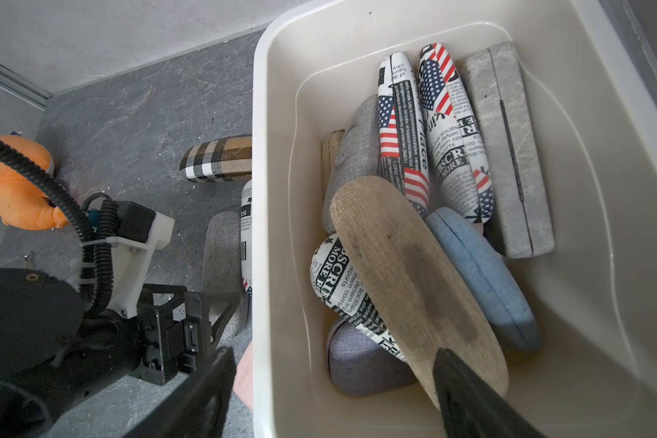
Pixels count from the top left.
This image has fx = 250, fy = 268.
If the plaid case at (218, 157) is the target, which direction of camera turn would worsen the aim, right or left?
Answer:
right
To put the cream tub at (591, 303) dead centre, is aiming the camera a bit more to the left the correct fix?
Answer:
no
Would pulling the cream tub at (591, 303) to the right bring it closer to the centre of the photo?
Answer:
no
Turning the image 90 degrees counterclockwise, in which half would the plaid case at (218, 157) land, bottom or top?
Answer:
bottom
